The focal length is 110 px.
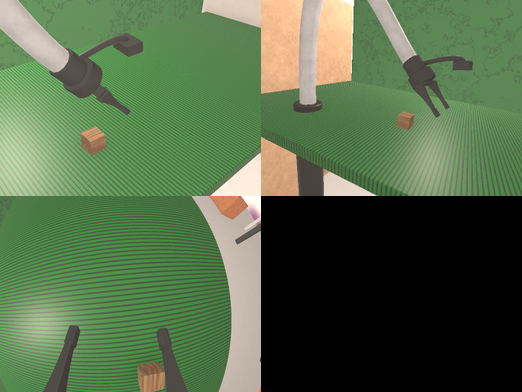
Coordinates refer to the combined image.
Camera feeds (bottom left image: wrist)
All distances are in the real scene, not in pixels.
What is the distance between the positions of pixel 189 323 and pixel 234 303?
134.2 centimetres

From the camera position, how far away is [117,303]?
0.18m

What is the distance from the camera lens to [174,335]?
7.19 inches

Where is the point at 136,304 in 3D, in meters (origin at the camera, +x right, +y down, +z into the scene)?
(0.010, 0.017, 0.181)

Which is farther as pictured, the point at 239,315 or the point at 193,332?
the point at 239,315

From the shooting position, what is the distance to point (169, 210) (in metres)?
0.21

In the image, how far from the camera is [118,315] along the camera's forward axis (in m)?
0.18

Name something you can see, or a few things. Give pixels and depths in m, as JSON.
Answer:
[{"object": "block", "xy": [151, 377], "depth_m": 0.135}]

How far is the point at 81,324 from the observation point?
16.9 centimetres

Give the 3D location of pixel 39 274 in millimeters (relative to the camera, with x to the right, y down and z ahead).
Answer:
(-177, -39, 168)

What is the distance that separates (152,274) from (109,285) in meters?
0.07

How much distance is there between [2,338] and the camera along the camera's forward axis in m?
0.14

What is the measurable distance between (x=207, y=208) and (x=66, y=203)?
190.0 cm

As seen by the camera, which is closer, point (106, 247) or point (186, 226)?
point (106, 247)

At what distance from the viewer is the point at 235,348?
0.89 metres

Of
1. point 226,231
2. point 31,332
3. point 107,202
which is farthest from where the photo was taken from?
point 226,231

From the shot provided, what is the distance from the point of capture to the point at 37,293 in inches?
6.46

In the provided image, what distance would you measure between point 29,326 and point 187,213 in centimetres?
45.0
